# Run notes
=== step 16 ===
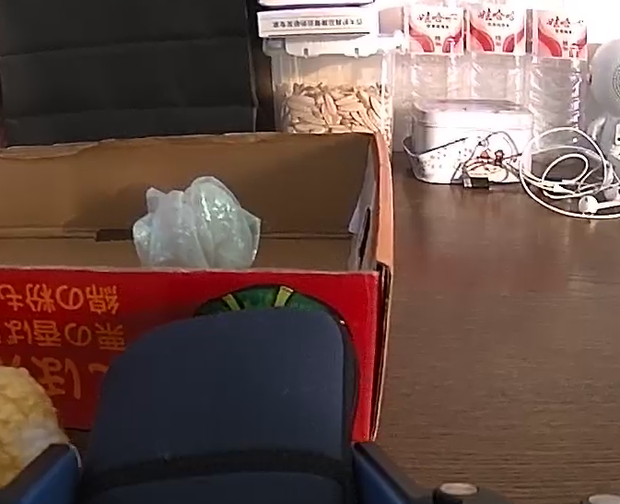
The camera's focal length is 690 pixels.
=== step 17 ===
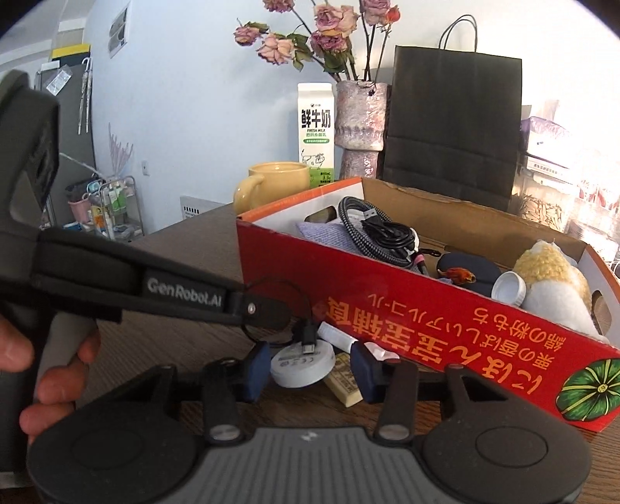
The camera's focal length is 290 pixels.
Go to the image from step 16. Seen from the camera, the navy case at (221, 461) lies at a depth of 12.2 centimetres.
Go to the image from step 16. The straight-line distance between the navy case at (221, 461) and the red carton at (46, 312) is 13.2 centimetres.
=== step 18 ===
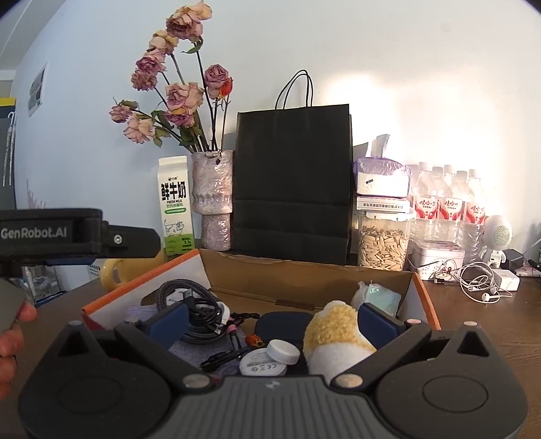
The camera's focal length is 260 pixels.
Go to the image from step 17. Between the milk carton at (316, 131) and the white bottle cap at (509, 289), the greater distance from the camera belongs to the milk carton.
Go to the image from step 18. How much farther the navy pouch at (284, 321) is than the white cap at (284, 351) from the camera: 7.5 centimetres.
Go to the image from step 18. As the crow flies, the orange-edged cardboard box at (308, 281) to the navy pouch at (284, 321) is 8.9 centimetres.
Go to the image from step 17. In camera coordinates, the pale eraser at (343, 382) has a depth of 15.8 centimetres.
